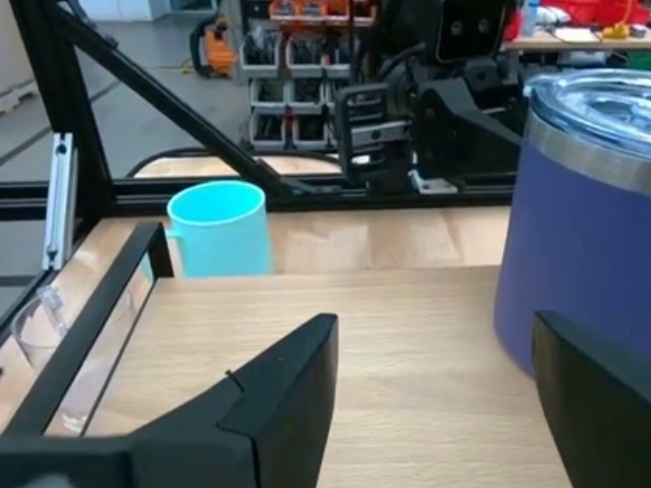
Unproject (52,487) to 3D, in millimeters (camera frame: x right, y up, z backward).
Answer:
(-19, -17, -38)

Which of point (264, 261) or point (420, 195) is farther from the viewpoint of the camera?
point (420, 195)

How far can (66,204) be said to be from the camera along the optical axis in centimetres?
57.5

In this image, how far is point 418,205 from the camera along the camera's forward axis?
2.084ft

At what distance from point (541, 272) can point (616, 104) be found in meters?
0.067

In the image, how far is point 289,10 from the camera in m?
2.073

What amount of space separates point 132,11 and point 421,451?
17.525ft

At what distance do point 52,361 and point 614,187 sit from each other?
0.187m

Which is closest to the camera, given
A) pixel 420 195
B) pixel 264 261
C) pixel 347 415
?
pixel 347 415

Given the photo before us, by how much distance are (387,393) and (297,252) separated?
0.371 metres

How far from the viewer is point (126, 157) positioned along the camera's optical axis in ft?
9.702

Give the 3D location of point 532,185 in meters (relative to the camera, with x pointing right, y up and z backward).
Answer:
(0.074, 0.021, -0.172)

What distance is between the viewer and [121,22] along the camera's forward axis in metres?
4.801

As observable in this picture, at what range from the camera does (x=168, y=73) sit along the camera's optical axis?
4007mm

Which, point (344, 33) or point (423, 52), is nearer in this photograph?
point (423, 52)

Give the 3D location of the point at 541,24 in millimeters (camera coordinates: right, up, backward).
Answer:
(936, 955, -2080)

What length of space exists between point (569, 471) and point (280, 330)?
162 millimetres

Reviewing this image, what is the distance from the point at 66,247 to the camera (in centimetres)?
56.8

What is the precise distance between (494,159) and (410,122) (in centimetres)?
6.6

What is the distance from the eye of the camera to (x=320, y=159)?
76.1cm

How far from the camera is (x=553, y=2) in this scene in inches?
86.34

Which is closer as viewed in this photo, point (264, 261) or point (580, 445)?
point (580, 445)

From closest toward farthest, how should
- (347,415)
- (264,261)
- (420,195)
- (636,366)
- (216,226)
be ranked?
(636,366), (347,415), (216,226), (264,261), (420,195)
